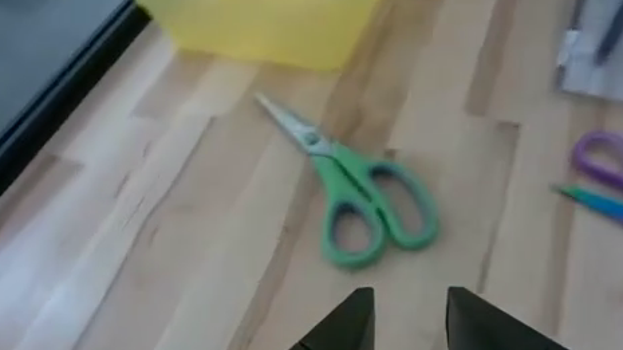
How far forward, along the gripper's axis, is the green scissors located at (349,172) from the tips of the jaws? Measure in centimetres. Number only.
19.2
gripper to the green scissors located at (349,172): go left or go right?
left
